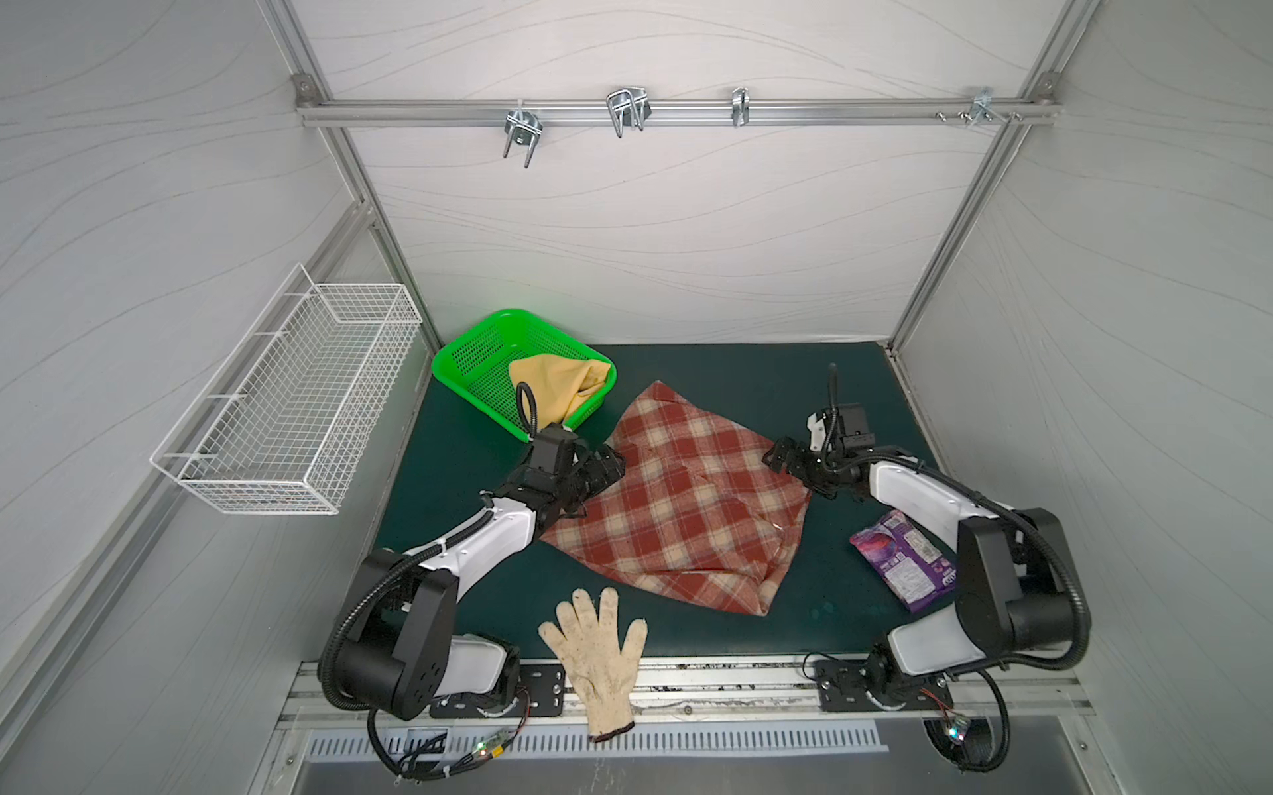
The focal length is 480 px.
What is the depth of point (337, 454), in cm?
60.8
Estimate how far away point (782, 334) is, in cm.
123.6
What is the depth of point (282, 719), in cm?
73.5
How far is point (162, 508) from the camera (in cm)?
53.1
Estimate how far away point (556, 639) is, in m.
0.80
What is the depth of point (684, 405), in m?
1.10
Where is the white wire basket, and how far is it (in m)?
(282, 423), 0.696 m
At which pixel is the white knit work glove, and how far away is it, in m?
(601, 666), 0.768 m
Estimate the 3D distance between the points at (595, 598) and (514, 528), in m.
0.32
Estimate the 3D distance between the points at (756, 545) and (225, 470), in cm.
79.9
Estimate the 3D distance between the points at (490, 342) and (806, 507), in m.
0.81
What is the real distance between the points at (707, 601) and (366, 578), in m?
0.54
